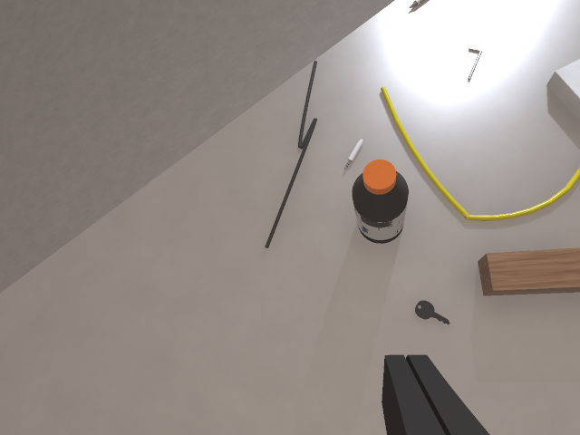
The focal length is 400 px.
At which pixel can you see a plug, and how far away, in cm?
(354,153), 53.1 cm

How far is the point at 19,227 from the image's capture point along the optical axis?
1543 mm

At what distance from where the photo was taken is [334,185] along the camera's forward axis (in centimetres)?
53.0

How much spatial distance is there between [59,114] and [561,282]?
185.3cm

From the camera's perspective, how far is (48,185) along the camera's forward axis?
157.7 centimetres

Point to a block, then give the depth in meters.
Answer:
[530,272], 0.408 meters

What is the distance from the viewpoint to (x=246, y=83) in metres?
1.520

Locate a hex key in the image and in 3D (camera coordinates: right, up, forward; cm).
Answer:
(476, 61), at (25.0, 21.0, 53.8)

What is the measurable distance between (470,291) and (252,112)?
0.381 meters

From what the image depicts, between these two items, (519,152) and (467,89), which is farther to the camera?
(467,89)

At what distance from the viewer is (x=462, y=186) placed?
493mm

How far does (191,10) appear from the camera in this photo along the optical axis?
1.703 metres

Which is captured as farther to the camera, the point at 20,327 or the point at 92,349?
the point at 20,327

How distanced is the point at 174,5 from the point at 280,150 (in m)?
1.510

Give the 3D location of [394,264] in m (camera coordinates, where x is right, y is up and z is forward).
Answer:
(0.126, -0.056, 0.482)

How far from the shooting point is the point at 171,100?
1.574m

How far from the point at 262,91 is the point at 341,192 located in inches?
42.26

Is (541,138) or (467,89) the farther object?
(467,89)

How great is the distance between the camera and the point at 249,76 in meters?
1.527

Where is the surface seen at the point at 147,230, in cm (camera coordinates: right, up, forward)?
(-20.4, -1.9, 57.2)

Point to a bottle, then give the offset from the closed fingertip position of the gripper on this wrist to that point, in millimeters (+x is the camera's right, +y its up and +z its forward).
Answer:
(380, 201), offset (55, 60, 270)
